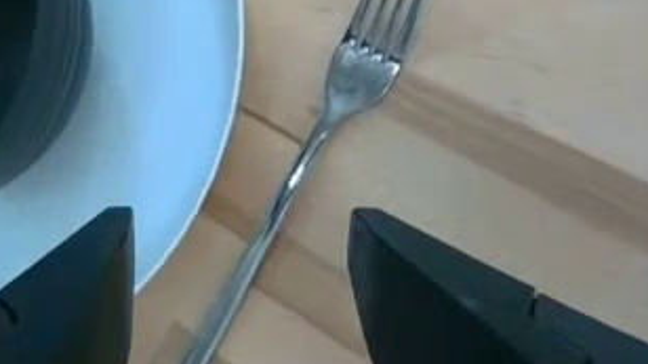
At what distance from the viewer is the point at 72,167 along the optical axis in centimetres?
30.3

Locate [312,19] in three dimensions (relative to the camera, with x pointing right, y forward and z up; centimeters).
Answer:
(-0.5, 27.4, 6.4)

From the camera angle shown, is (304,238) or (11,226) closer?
(304,238)

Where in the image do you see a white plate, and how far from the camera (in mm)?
(156, 59), 292 mm

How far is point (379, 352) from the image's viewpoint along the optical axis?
0.331 ft

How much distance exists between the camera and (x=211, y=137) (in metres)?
0.272

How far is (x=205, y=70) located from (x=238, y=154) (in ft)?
0.125

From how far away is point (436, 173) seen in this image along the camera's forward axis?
0.257 meters

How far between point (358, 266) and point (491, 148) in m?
0.154

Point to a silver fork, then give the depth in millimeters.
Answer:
[314,154], 270 millimeters

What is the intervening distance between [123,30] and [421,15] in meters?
0.131

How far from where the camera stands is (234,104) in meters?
0.257

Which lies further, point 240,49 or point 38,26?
point 240,49

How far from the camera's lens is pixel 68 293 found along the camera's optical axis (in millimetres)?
71

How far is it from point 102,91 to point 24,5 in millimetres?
56

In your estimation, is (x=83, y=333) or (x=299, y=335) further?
(x=299, y=335)

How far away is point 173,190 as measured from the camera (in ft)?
0.926

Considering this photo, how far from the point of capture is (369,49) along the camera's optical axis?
0.264 m

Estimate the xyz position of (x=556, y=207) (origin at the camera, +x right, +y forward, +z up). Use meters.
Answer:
(0.074, 0.245, -0.008)
